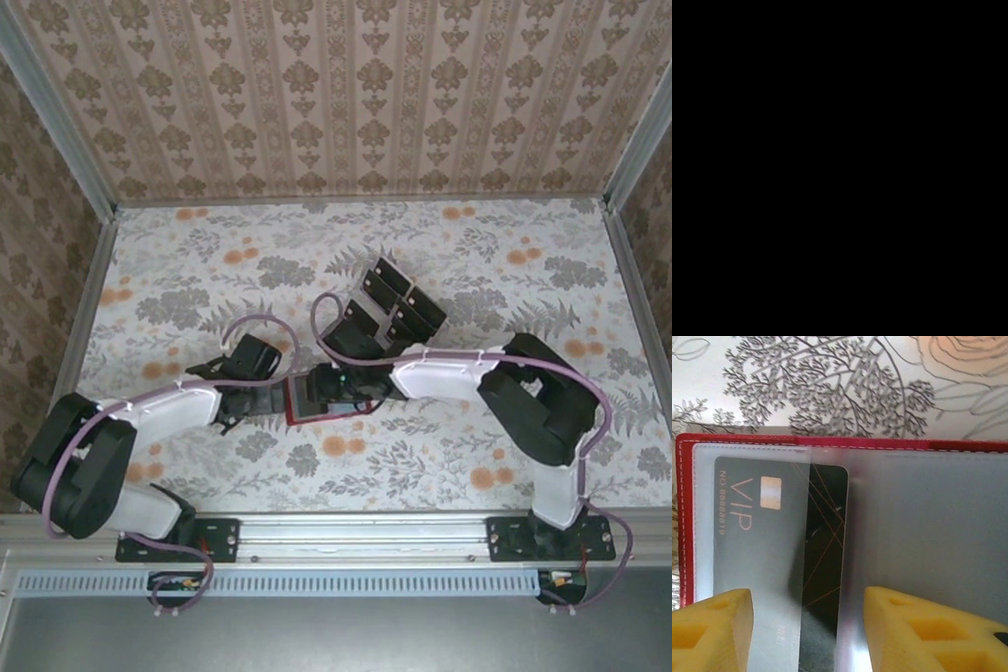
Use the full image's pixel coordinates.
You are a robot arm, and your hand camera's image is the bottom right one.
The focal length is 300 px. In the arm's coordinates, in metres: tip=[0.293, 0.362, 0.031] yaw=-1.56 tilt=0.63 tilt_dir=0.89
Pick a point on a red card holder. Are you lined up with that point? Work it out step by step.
Red card holder: pixel (864, 445)
Where the gripper would land if it went straight down: (822, 589)
Gap right in the picture ≈ 0.016 m
Gap up in the picture ≈ 0.048 m
Picture right, in the arm's axes = (cos(yaw), sin(yaw)) = (cos(-1.56), sin(-1.56)) = (0.011, -1.000)
Picture up, in the arm's axes = (-sin(yaw), cos(yaw)) = (1.000, 0.011)
Move = gap right · picture right + gap up · picture up = 0.016 · (0.011, -1.000) + 0.048 · (1.000, 0.011) = (0.048, -0.015) m
New position = tip + move = (0.293, 0.362) + (0.048, -0.015) = (0.341, 0.347) m
Distance to move = √(0.048² + (-0.015)²) = 0.050 m
Lined up (within 0.02 m)? 0.050 ≥ 0.02, so no
